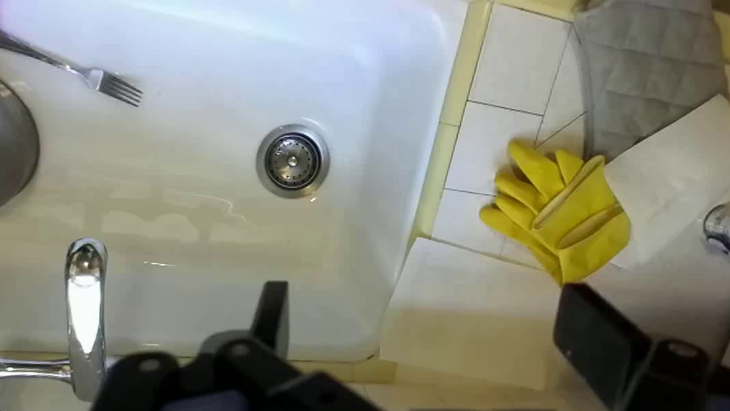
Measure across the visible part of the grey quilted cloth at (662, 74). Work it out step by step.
Real size ≈ 15.6 cm
Opposite edges: (584, 81), (723, 70)
Size in pixels = √((723 − 584)² + (81 − 70)²) = 139 px
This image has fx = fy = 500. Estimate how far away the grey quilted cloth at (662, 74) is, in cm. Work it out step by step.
Depth = focal length × real size / size in pixels = 500 × 15.6 / 139 = 56.1 cm
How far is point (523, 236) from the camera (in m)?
0.580
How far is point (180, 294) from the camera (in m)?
0.736
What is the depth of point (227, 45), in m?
0.676
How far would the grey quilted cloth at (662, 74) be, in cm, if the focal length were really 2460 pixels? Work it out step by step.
Depth = focal length × real size / size in pixels = 2460 × 15.6 / 139 = 276.1 cm
